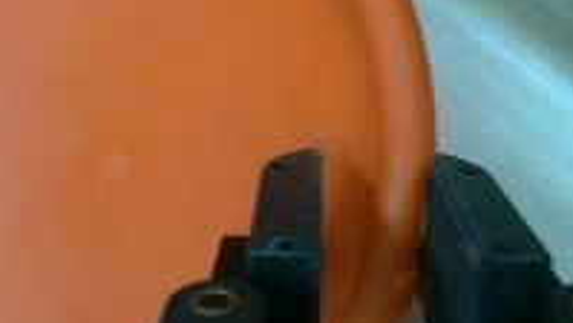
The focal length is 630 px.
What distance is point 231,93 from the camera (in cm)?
12.1

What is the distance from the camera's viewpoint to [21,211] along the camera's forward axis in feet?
0.454

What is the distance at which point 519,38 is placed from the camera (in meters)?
0.134

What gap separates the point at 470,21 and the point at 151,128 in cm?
7.4

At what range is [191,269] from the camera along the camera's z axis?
0.115 metres

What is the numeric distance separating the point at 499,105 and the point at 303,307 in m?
0.078

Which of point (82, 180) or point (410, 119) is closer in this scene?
point (410, 119)

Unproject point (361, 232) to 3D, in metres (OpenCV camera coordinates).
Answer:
(0.012, 0.011, 0.096)

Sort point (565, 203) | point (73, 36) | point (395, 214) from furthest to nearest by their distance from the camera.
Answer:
1. point (73, 36)
2. point (565, 203)
3. point (395, 214)

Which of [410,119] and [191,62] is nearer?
[410,119]

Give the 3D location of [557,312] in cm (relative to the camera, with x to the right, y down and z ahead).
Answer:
(2.8, 1.6, 6.5)

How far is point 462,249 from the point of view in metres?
0.074

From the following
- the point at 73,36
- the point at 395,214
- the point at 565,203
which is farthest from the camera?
the point at 73,36

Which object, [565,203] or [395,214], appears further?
[565,203]

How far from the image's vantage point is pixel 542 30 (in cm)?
13.3

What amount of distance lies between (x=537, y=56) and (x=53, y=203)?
0.108 meters

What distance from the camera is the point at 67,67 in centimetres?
14.2

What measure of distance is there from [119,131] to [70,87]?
0.019 metres

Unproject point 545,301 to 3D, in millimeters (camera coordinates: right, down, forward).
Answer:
(29, 15, 68)

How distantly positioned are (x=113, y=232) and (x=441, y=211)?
7.1 centimetres

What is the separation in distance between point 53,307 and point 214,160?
45 mm

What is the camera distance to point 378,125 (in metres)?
0.097

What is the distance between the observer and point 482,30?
0.449ft
